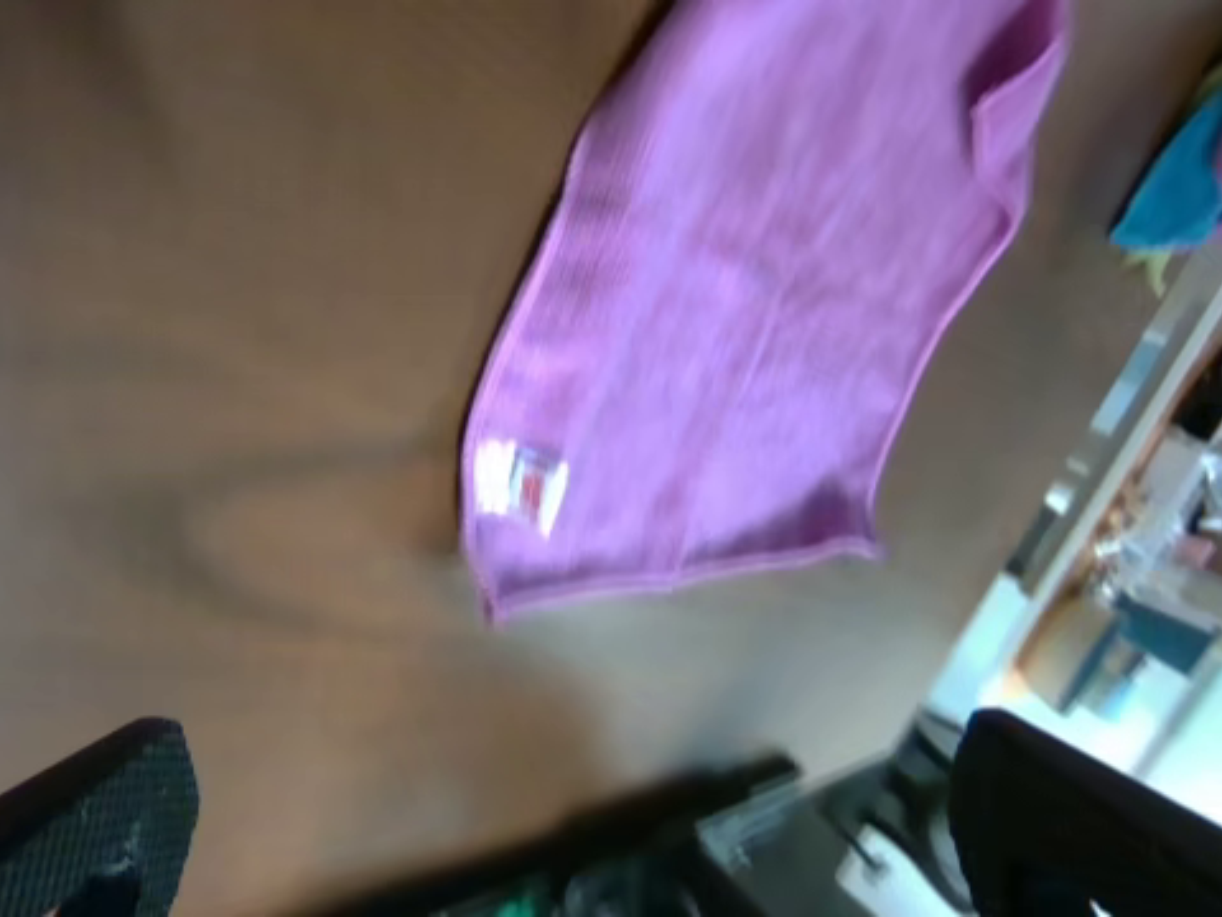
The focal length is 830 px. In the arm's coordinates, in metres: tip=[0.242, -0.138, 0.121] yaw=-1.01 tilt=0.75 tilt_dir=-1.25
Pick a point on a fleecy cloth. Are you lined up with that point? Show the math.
Fleecy cloth: pixel (795, 192)
Going straight down, the gripper lands at: (134, 344)
Offset right in the image ≈ 0.236 m
Offset up in the image ≈ -0.015 m, after correcting for the viewing angle (in raw pixels, the point is above the landing spot)
Image right, in the arm's axes = (cos(yaw), sin(yaw)) = (cos(-1.01), sin(-1.01)) = (0.532, -0.847)
Image up, in the arm's axes = (-sin(yaw), cos(yaw)) = (0.847, 0.532)
Move = offset right · image right + offset up · image up = 0.236 · (0.532, -0.847) + (-0.015) · (0.847, 0.532) = (0.113, -0.208) m
Target = tip + move = (0.242, -0.138) + (0.113, -0.208) = (0.355, -0.346) m
Length of the move = √(0.113² + (-0.208)²) = 0.237 m
Lined up (within 0.02 m)? 0.237 ≥ 0.02, so no
